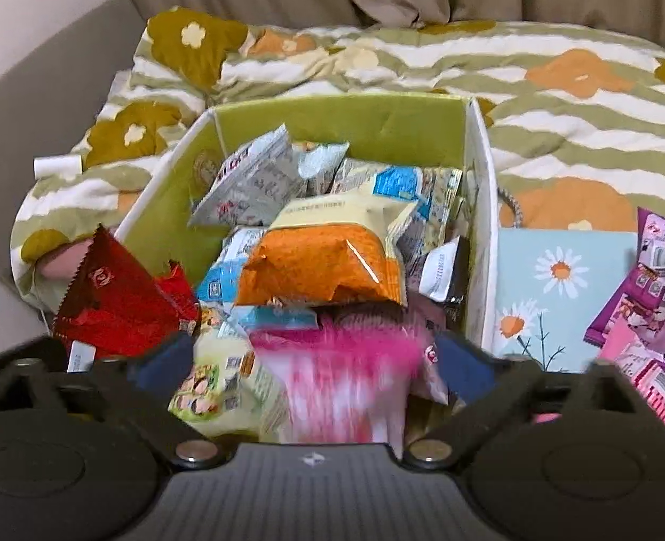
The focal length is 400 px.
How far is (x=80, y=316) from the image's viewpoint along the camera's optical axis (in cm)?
18.7

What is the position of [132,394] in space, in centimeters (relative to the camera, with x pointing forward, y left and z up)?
(7.3, 4.1, -2.6)

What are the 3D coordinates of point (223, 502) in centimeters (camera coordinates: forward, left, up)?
(4.7, 1.5, -3.3)

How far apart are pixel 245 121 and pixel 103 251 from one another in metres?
0.208

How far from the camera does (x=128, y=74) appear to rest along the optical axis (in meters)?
1.078

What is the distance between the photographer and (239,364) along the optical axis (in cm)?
22.3

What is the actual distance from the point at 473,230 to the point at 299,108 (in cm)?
18.9

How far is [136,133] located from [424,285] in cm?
93.6

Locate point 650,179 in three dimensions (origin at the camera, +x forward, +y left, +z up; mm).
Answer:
(544, -590, 154)

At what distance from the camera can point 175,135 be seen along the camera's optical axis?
0.872 metres

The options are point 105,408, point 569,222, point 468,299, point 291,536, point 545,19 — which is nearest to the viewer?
point 291,536

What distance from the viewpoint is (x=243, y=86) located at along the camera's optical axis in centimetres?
97.8

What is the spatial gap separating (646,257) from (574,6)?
123.8 cm

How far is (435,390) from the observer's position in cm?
19.8

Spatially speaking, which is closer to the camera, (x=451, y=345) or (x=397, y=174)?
(x=451, y=345)

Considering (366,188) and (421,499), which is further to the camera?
(366,188)

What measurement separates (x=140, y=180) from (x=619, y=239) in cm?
83.1

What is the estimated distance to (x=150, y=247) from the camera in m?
0.292

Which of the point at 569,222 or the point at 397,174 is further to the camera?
the point at 569,222

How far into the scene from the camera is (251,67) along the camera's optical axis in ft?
3.177

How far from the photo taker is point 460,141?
0.313 metres

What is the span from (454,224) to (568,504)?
259 mm

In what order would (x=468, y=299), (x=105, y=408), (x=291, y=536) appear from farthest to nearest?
(x=468, y=299) > (x=105, y=408) > (x=291, y=536)
